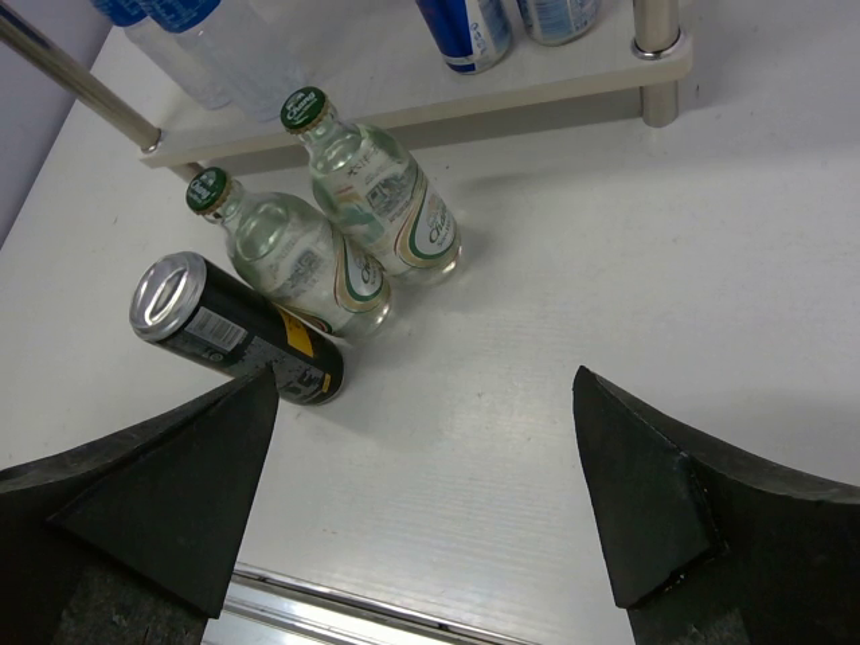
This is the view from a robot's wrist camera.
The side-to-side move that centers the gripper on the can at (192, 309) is 0.13 meters left.
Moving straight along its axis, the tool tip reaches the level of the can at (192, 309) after 0.10 meters.
